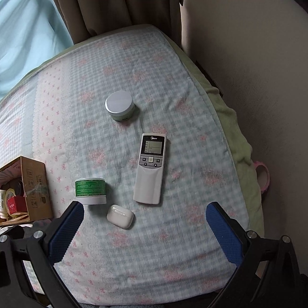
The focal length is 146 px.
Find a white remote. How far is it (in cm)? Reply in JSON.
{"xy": [150, 169], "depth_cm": 33.2}
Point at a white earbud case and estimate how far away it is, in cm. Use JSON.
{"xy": [120, 216], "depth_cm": 31.5}
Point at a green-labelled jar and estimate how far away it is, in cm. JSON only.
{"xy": [90, 191], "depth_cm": 28.5}
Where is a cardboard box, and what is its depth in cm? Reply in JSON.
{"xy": [36, 187], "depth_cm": 31.6}
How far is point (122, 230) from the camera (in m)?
0.315
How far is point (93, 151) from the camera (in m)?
0.362
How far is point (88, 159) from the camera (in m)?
0.359
